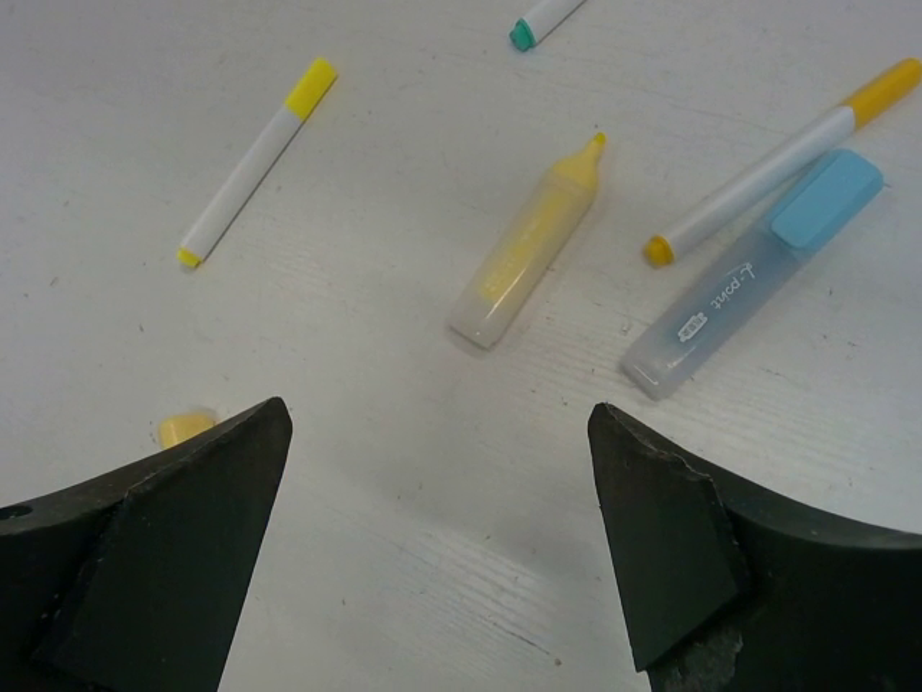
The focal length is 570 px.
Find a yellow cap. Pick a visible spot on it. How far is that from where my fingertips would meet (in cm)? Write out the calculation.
Where the fingertips would meet: pixel (437, 417), depth ≈ 14.9 cm
Yellow cap: pixel (321, 75), depth ≈ 27.9 cm
Ahead = object depth − fingertip depth = 27.9 − 14.9 = 13.0 cm
Right of the fingertips ≈ -6.3 cm
Down from the fingertips ≈ -15.5 cm
Distance = √(ahead² + right² + down²) = √(13.0² + (-6.3)² + (-15.5)²) = 21.2 cm
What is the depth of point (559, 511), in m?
0.223
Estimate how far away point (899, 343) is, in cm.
20.6
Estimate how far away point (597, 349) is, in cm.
23.1
